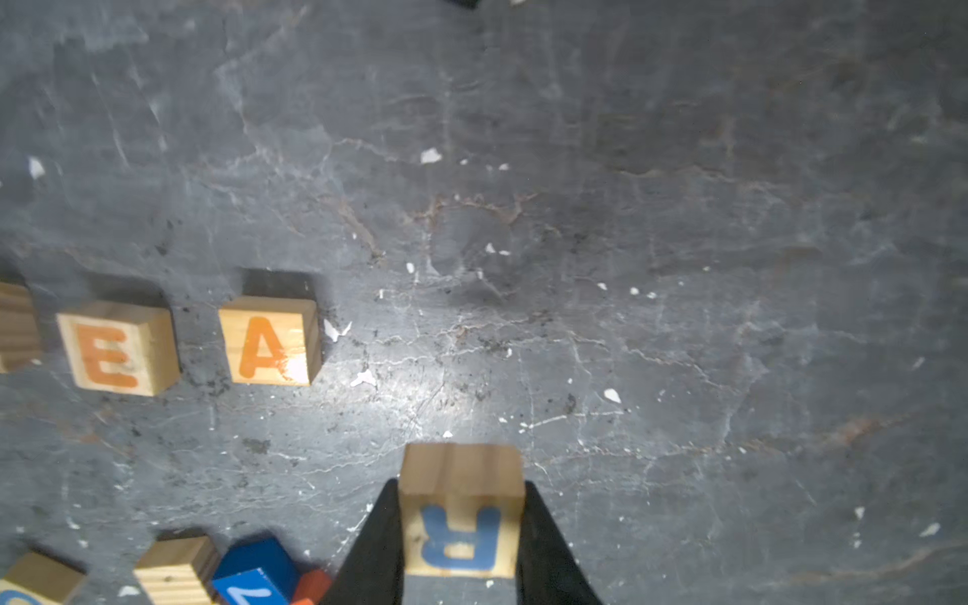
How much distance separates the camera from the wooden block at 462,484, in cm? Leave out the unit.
8.0
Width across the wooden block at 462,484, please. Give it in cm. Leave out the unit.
2.9
